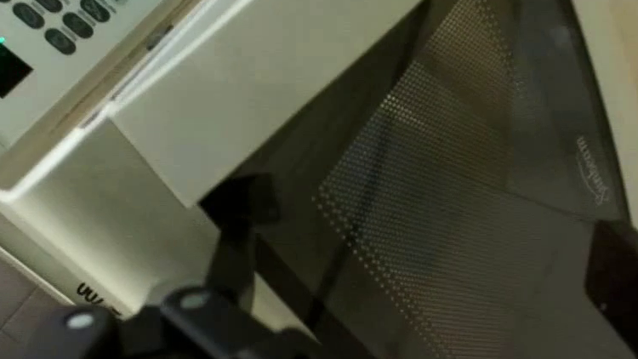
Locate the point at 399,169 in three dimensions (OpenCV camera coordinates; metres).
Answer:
(0.024, -0.003, 0.187)

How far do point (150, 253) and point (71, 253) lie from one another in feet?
0.06

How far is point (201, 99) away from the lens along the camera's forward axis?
14.0cm

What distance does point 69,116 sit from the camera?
0.29 m

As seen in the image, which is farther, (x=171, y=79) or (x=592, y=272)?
(x=592, y=272)

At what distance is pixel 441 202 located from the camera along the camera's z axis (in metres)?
0.20

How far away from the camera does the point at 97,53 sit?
29.6 centimetres

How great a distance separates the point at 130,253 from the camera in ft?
0.45

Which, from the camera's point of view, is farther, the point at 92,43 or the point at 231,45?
the point at 92,43

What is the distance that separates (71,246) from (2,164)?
0.544 feet

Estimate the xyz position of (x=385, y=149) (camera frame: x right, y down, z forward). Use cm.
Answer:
(1.9, -0.9, 18.3)

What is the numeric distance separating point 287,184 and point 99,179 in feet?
0.17

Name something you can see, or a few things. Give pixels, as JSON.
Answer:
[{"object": "dark door window", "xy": [474, 205]}]

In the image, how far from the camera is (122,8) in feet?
1.00

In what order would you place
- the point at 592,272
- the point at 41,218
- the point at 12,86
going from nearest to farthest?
the point at 41,218 → the point at 592,272 → the point at 12,86

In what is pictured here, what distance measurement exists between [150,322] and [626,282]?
0.10 metres

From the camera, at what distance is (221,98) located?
5.58 inches

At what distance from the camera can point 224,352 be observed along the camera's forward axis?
0.10 meters
